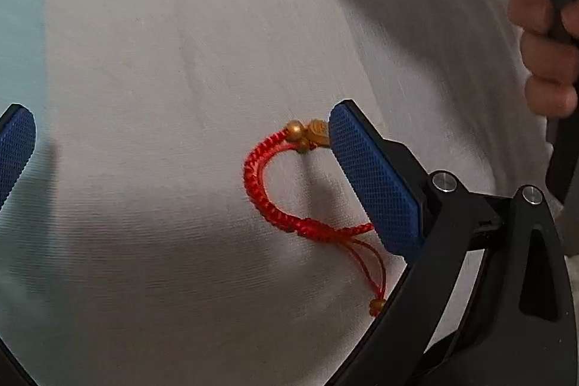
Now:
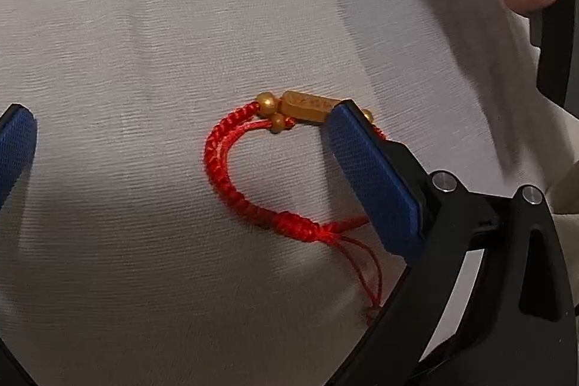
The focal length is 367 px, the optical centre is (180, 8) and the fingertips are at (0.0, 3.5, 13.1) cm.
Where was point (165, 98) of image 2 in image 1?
[212, 125]
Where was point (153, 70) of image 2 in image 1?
[203, 102]
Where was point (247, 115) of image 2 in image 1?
[279, 140]
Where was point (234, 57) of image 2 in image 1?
[269, 90]
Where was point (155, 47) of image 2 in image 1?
[204, 82]
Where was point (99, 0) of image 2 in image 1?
[155, 42]
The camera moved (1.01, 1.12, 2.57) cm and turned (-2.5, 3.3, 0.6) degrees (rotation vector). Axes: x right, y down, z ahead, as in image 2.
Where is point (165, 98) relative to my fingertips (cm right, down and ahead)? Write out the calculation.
Same point in image 1: (212, 125)
Lens distortion: small
Without the rotation = (212, 125) rotated by (2.5, -3.3, -0.6) degrees = (192, 107)
Disparity in x = 192 - 165 = 27 px
Pixels from centre = 192 - 180 = 12 px
Depth = (focal length * move right - pixels from centre * move ahead) / disparity = (367 * 1.01 - 12 * 2.57) / 27 = (370.67 - 30.84) / 27 = 339.83 / 27 = 12.6 cm
Right of the camera = (x - centre x) * depth / focal length = (165 - 180) * 12.6 / 367 = -0.5 cm
Down from the camera = (y - centre y) * depth / focal length = (98 - 8) * 12.6 / 367 = 3.1 cm
Offset = (right, down, depth) - fingertips = (-0.5, 3.1, 12.6) - (0.0, 3.5, 13.1) = (-0.5, -0.4, -0.5) cm
Is that point where the fingertips would close? yes
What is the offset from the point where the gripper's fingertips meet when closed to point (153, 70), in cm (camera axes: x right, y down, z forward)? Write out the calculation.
Same point in image 1: (203, 102)
Lens distortion: small
Without the rotation = (203, 102) rotated by (2.5, -3.3, -0.6) degrees = (183, 85)
Disparity in x = 183 - 153 = 30 px
Pixels from centre = 183 - 180 = 3 px
Depth = (focal length * move right - pixels from centre * move ahead) / disparity = (367 * 1.01 - 3 * 2.57) / 30 = (370.67 - 7.71) / 30 = 362.96 / 30 = 12.1 cm
Right of the camera = (x - centre x) * depth / focal length = (153 - 180) * 12.1 / 367 = -0.9 cm
Down from the camera = (y - centre y) * depth / focal length = (70 - 8) * 12.1 / 367 = 2.0 cm
Offset = (right, down, depth) - fingertips = (-0.9, 2.0, 12.1) - (0.0, 3.5, 13.1) = (-0.9, -1.5, -1.0) cm
Is that point where the fingertips would close? maybe
